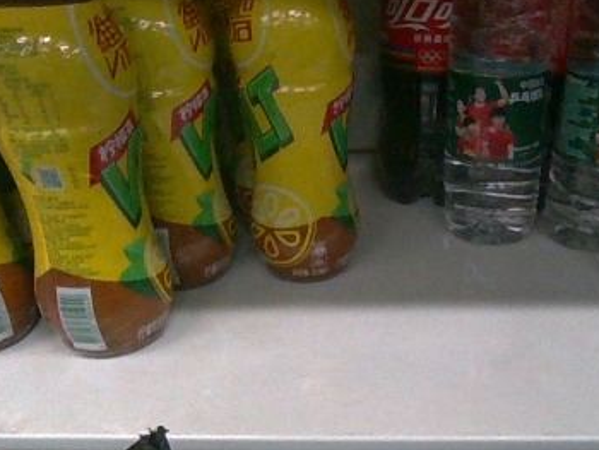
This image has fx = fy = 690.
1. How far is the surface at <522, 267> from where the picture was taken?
It's roughly 43.7 centimetres from the lens.
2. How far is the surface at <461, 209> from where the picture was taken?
It's roughly 46.9 centimetres from the lens.
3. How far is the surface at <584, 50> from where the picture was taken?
It's roughly 41.3 centimetres from the lens.
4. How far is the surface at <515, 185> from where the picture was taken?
It's roughly 44.7 centimetres from the lens.
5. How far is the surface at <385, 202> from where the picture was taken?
It's roughly 54.6 centimetres from the lens.
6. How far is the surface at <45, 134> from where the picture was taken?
It's roughly 31.8 centimetres from the lens.
